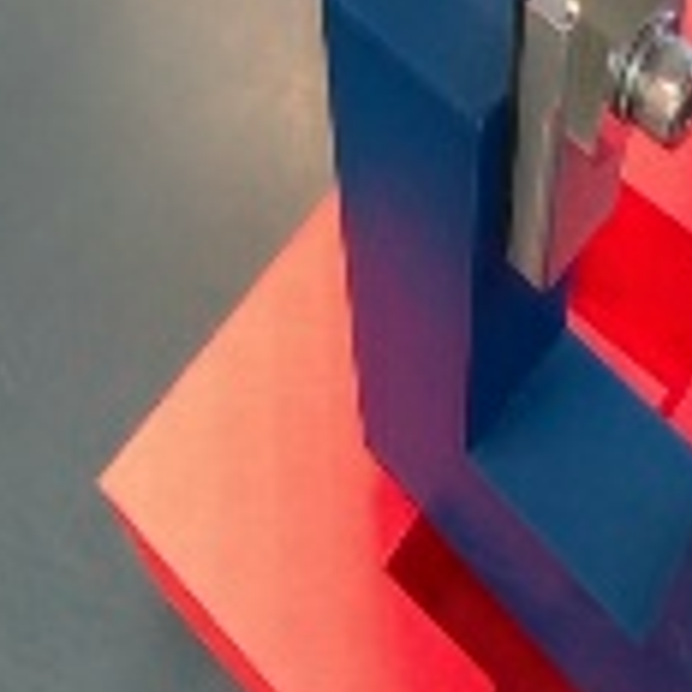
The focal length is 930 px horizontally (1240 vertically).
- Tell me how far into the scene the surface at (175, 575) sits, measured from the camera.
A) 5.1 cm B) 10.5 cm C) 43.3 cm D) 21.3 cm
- D
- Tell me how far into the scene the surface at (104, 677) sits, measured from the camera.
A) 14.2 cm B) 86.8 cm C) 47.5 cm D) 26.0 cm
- D
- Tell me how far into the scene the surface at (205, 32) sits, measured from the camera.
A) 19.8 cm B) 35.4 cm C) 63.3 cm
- B
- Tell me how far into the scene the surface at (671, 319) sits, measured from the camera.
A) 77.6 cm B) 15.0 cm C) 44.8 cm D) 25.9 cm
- D
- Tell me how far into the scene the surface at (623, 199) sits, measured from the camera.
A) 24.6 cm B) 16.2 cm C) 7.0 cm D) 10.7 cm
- A
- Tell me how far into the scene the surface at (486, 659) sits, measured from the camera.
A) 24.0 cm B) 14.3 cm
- A
